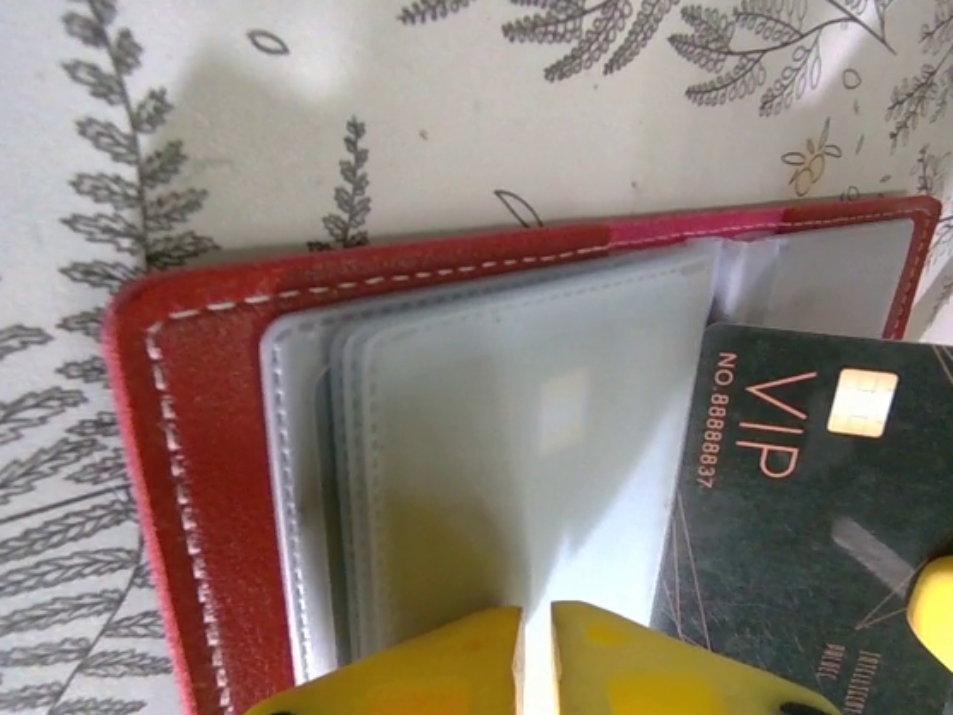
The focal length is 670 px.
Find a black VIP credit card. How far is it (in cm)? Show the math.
Position in the image: (828, 496)
Opposite edges: (683, 456), (949, 555)
Size in pixels = √((949 - 683)² + (555 - 456)²) = 284 px
True size ≈ 4.8 cm
Distance = focal length × true size / size in pixels = 670 × 4.8 / 284 = 11.3 cm
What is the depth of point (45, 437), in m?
0.057
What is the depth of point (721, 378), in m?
0.106
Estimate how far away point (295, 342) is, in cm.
6.1
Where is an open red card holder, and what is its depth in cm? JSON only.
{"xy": [187, 445], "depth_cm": 6.0}
